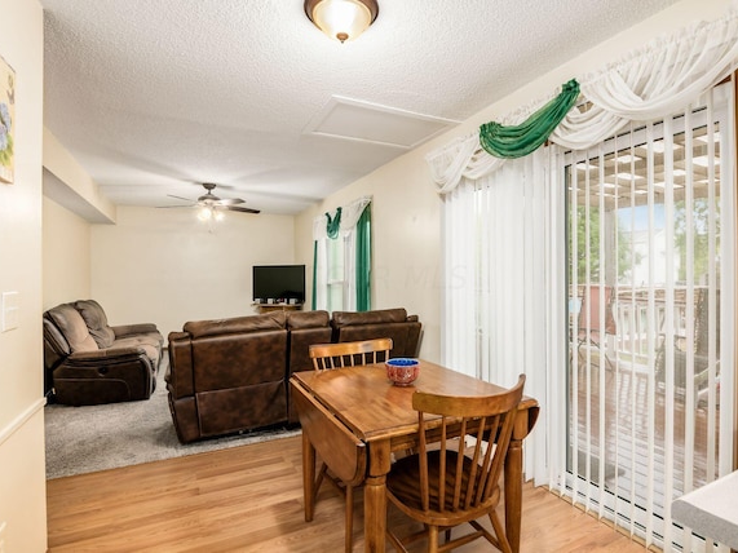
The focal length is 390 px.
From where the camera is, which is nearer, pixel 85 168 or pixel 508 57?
pixel 508 57

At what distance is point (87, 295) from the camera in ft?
20.2

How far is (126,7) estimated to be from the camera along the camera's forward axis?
72.7 inches

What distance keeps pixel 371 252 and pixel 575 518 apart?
3236 millimetres

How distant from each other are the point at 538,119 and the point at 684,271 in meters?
1.11

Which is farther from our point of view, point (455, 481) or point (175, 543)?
point (175, 543)

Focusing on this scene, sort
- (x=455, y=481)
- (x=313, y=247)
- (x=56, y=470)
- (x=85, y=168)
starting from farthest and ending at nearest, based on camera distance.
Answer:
(x=313, y=247) → (x=85, y=168) → (x=56, y=470) → (x=455, y=481)

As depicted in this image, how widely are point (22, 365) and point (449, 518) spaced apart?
174 cm

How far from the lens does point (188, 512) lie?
216cm

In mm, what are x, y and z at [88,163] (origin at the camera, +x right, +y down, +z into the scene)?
(-2988, -1209, 4264)

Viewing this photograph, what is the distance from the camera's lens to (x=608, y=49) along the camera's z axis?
2.02 m

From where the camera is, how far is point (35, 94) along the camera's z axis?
170 centimetres

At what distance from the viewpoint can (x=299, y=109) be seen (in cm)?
290

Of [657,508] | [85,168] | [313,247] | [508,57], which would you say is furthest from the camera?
[313,247]

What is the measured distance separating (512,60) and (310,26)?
1.16 m

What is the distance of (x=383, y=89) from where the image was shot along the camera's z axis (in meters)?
2.58

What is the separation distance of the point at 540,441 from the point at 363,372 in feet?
4.00

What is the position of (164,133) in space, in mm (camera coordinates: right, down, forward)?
(-1748, -1228, 3403)

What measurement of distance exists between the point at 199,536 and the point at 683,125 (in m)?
3.00

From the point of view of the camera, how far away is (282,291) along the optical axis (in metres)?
7.14

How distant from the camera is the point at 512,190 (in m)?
2.51

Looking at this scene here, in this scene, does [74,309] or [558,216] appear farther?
[74,309]

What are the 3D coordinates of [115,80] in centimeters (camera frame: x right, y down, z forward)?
(-159, -124, 251)
